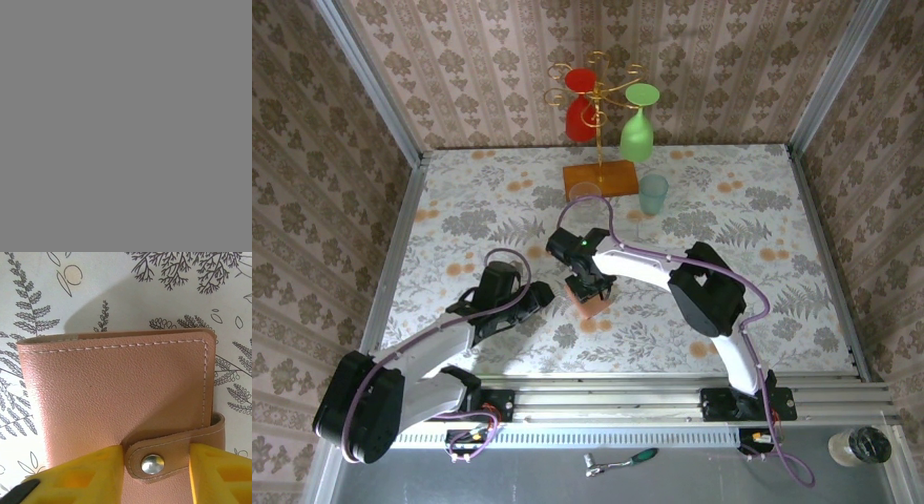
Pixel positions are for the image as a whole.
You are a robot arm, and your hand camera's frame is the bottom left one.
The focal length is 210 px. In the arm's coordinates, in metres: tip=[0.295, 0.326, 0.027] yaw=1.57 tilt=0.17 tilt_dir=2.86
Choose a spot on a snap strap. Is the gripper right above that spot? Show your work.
Snap strap: pixel (184, 441)
Spot straight below the gripper: (156, 454)
Gap right in the image ≈ 0.011 m
Gap up in the image ≈ 0.010 m
Image right, in the arm's axes = (cos(yaw), sin(yaw)) = (cos(1.57), sin(1.57)) = (0.001, 1.000)
Image up, in the arm's axes = (-sin(yaw), cos(yaw)) = (-1.000, 0.001)
Move = gap right × image right + gap up × image up = 0.011 × (0.001, 1.000) + 0.010 × (-1.000, 0.001) = (-0.010, 0.011) m
Goal = tip + move = (0.295, 0.326) + (-0.010, 0.011) = (0.285, 0.337) m
Distance to move = √((-0.010)² + 0.011²) = 0.015 m
Lined up (within 0.02 m)? 0.015 < 0.02, so yes
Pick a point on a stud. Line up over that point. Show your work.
Stud: pixel (153, 463)
Spot straight below the gripper: (156, 454)
Gap right in the image ≈ -0.002 m
Gap up in the image ≈ 0.003 m
Image right, in the arm's axes = (cos(yaw), sin(yaw)) = (cos(1.57), sin(1.57)) = (0.001, 1.000)
Image up, in the arm's axes = (-sin(yaw), cos(yaw)) = (-1.000, 0.001)
Move = gap right × image right + gap up × image up = -0.002 × (0.001, 1.000) + 0.003 × (-1.000, 0.001) = (-0.003, -0.002) m
Goal = tip + move = (0.295, 0.326) + (-0.003, -0.002) = (0.292, 0.324) m
Distance to move = √((-0.003)² + (-0.002)²) = 0.004 m
Lined up to begin with (within 0.02 m)? 0.004 < 0.02, so yes
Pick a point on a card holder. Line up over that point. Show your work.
Card holder: pixel (114, 390)
Spot straight below the gripper: (156, 454)
Gap right in the image ≈ -0.015 m
Gap up in the image ≈ 0.033 m
Image right, in the arm's axes = (cos(yaw), sin(yaw)) = (cos(1.57), sin(1.57)) = (0.001, 1.000)
Image up, in the arm's axes = (-sin(yaw), cos(yaw)) = (-1.000, 0.001)
Move = gap right × image right + gap up × image up = -0.015 × (0.001, 1.000) + 0.033 × (-1.000, 0.001) = (-0.033, -0.015) m
Goal = tip + move = (0.295, 0.326) + (-0.033, -0.015) = (0.262, 0.311) m
Distance to move = √((-0.033)² + (-0.015)²) = 0.036 m
Lined up to begin with (within 0.02 m)? 0.036 ≥ 0.02, so no
